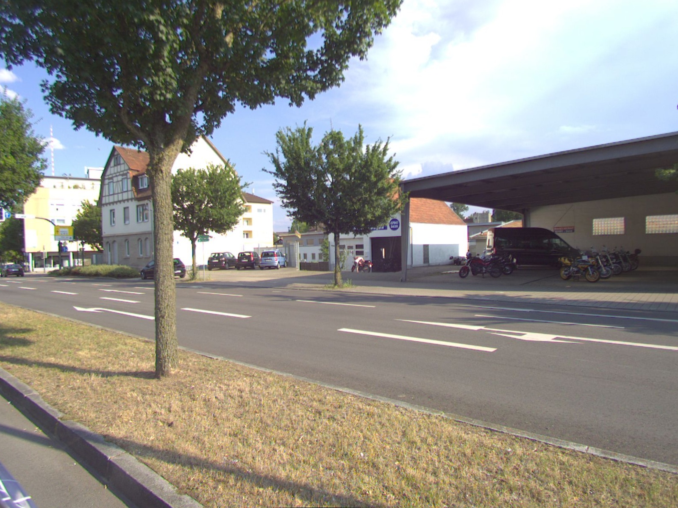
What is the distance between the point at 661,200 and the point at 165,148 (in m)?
35.6

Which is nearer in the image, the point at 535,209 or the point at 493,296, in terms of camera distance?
the point at 493,296

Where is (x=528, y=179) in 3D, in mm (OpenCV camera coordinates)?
(9255, -3558, 21091)

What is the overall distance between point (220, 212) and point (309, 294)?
32.9ft

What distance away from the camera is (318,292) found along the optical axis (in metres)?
18.2

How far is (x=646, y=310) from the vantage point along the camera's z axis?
11164 millimetres

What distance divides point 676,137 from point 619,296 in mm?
5760

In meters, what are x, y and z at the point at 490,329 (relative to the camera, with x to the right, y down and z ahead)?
(2.96, 1.43, 8.39)

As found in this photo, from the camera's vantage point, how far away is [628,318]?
9557 millimetres

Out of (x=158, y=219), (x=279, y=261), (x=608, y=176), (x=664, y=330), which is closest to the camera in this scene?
(x=158, y=219)

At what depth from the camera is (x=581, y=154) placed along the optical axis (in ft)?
53.1

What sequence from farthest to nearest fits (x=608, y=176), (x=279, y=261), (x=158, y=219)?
1. (x=279, y=261)
2. (x=608, y=176)
3. (x=158, y=219)

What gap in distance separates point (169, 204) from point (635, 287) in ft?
54.3

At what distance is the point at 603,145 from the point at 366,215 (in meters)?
8.90

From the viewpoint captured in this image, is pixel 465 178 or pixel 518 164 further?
pixel 465 178

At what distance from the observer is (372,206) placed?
19.5 m

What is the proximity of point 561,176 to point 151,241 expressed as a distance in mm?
20405

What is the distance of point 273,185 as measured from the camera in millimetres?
20566

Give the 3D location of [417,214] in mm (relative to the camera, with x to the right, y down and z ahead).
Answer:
(6367, -3139, 34937)

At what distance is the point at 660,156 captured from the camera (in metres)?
17.8

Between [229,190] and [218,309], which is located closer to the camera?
[218,309]

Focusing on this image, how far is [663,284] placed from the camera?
1631 centimetres

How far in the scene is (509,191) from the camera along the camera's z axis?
25478 millimetres
